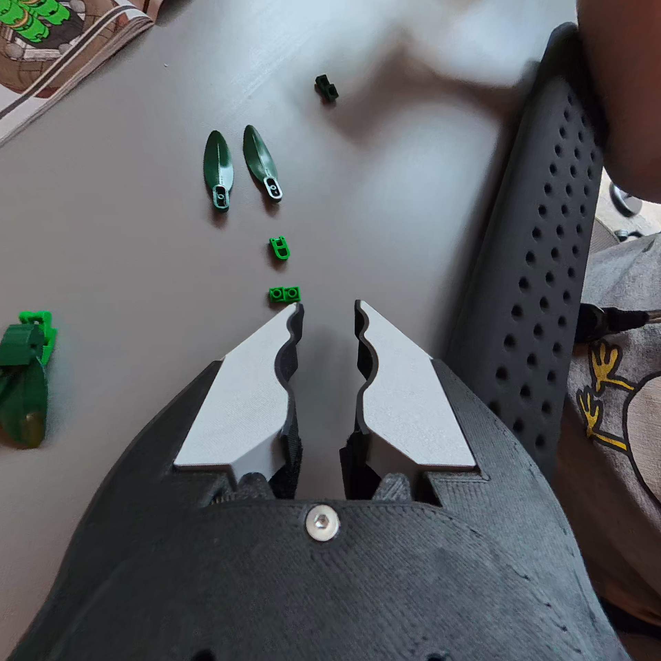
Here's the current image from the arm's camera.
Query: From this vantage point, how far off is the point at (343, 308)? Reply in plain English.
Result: I'd say 16.5 cm.
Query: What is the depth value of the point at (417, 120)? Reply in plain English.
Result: Somewhere near 21.3 cm.
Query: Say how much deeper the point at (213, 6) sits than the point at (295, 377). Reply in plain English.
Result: Roughly 2.3 cm farther from the camera.
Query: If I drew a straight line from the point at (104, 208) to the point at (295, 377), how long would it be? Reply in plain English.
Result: That's roughly 12.4 cm.
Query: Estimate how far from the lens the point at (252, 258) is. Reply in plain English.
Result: It's roughly 15.3 cm from the lens.
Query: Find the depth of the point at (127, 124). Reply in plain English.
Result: Depth: 14.4 cm.
